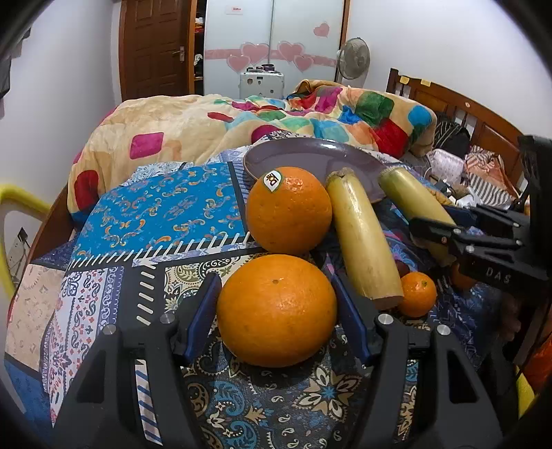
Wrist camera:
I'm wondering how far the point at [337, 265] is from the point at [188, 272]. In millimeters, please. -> My estimate is 115 mm.
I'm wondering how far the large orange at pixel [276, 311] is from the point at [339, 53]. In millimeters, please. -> My estimate is 1907 mm.
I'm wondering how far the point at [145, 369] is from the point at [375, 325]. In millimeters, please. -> My estimate is 127 mm.
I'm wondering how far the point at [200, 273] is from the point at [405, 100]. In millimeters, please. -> My estimate is 802 mm.
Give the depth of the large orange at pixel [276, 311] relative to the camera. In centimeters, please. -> Looks like 8.3 cm.
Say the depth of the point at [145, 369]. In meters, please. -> I'd estimate 0.085 m.
